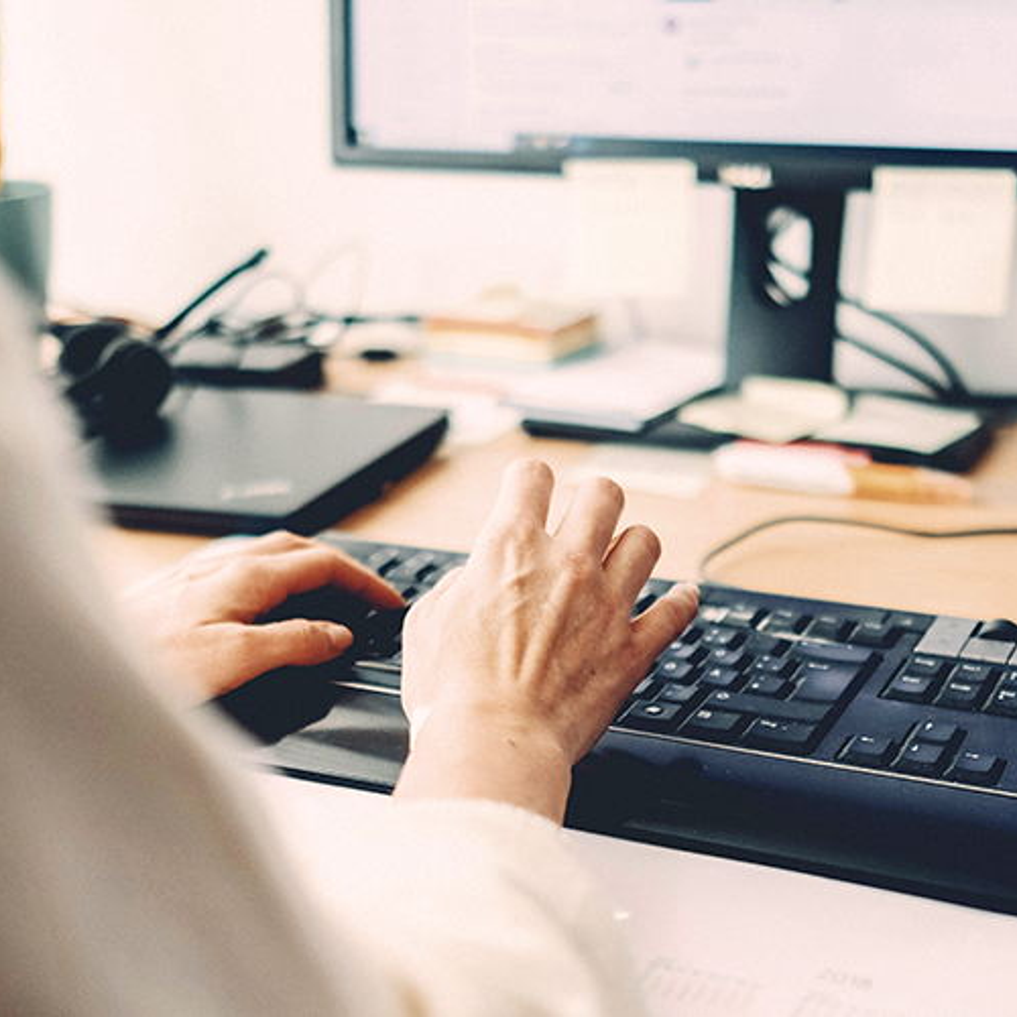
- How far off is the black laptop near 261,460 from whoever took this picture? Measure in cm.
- Roughly 117.1 cm
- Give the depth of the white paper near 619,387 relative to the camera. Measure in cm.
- Roughly 131.5 cm
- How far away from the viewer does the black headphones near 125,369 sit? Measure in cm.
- Roughly 122.0 cm
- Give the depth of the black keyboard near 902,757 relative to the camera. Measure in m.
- Roughly 0.830 m
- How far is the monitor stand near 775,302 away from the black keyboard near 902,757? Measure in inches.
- Roughly 20.2 in
